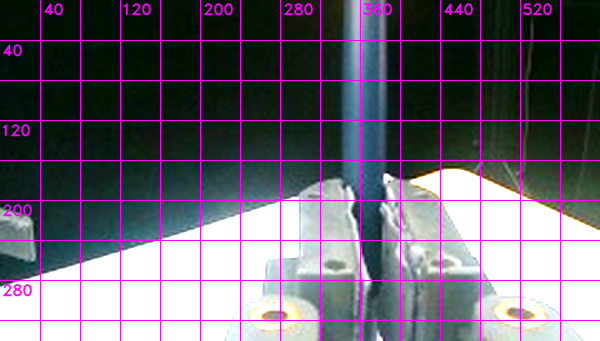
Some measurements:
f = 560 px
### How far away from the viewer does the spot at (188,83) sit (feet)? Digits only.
3.7

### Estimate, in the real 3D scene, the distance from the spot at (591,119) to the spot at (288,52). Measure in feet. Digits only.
2.9

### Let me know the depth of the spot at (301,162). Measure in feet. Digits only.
4.3

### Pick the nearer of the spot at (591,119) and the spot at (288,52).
spot at (288,52)

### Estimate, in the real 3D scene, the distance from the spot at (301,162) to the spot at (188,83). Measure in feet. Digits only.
1.1

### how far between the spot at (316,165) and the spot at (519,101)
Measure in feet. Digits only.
1.8

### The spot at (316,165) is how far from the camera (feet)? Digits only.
4.4

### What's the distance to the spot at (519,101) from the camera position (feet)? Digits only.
4.7

